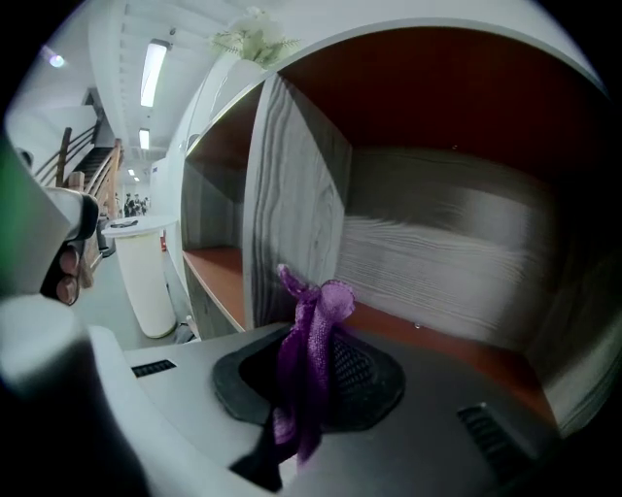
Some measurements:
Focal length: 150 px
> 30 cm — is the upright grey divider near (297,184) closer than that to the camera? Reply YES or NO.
YES.
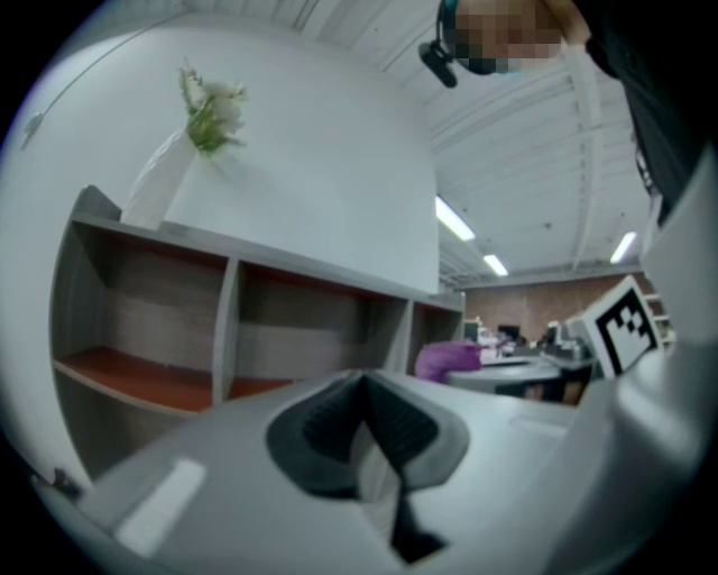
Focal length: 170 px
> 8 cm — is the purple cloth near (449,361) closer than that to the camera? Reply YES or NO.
NO.
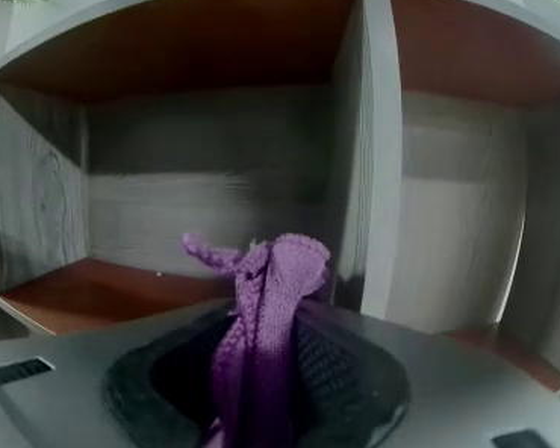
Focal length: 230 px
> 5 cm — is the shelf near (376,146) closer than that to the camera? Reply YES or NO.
NO.
